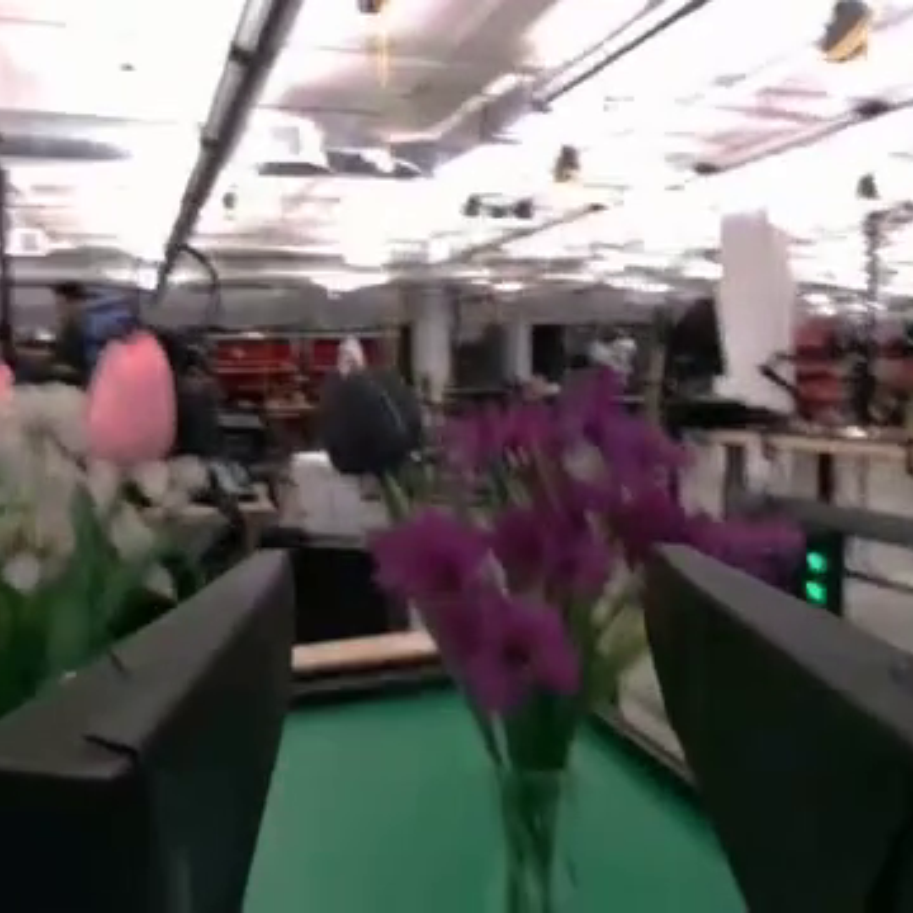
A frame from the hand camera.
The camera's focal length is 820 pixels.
My hand camera: how far up or down to the vase at (536, 850) from my aim?
down 9.5 inches
Measure the sideways offset of the vase at (536, 850) from the jaws.
right 2.3 inches
Determine if the end effector, advanced 15 inches along its pointing direction, would still be short of the vase at (536, 850).
no
